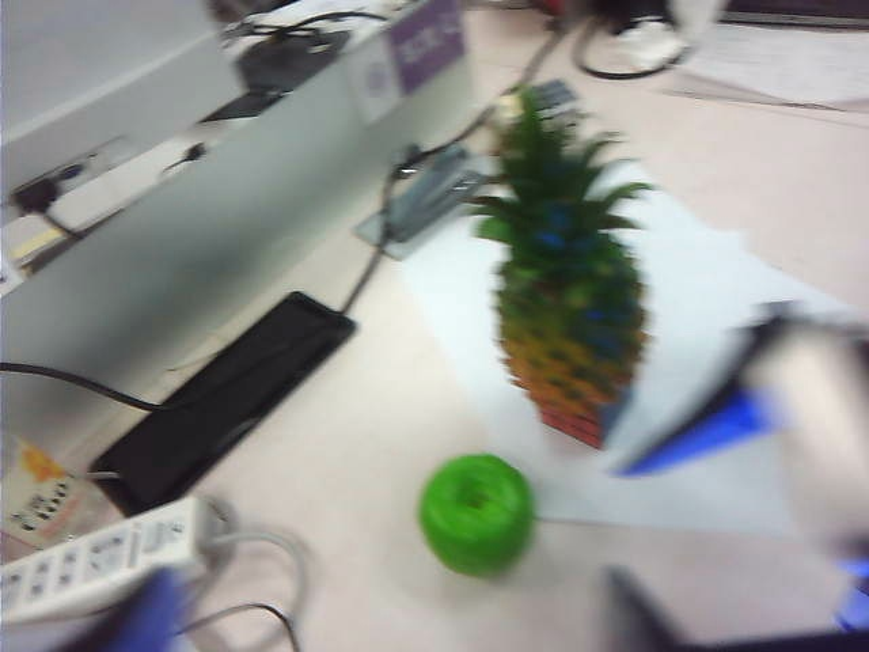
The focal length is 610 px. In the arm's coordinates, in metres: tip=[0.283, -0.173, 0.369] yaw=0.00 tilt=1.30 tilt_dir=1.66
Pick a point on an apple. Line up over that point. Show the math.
Apple: pixel (475, 514)
Going straight down, the gripper lands: below the picture
Error right in the picture ≈ -0.053 m
Error up in the picture ≈ 0.154 m
Picture right, in the arm's axes = (cos(yaw), sin(yaw)) = (cos(0.00), sin(0.00)) = (1.000, 0.000)
Picture up, in the arm's axes = (-sin(yaw), cos(yaw)) = (0.000, 1.000)
Move = error right · picture right + error up · picture up = -0.053 · (1.000, 0.000) + 0.154 · (0.000, 1.000) = (-0.053, 0.154) m
Goal = tip + move = (0.283, -0.173) + (-0.053, 0.154) = (0.230, -0.019) m
Distance to move = √((-0.053)² + 0.154²) = 0.163 m
Lined up already (within 0.02 m)? 0.163 ≥ 0.02, so no
